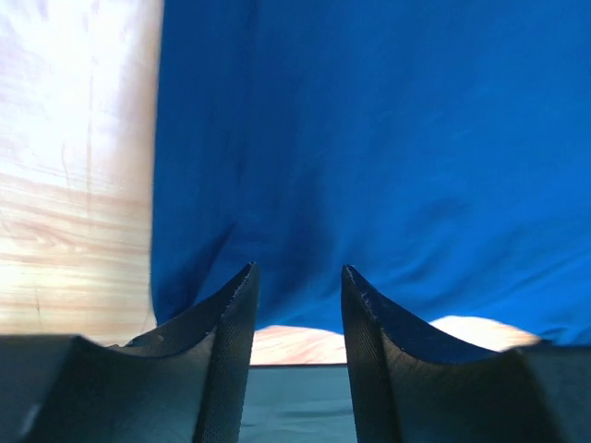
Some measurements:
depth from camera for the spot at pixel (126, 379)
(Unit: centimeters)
4.4 cm
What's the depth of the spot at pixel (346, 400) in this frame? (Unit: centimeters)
29.3 cm
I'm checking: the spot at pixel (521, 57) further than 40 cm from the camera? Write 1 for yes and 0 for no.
0
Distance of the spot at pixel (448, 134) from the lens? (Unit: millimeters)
168 mm
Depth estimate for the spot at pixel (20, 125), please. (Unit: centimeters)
11.8 cm
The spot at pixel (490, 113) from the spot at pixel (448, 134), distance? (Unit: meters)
0.023 m
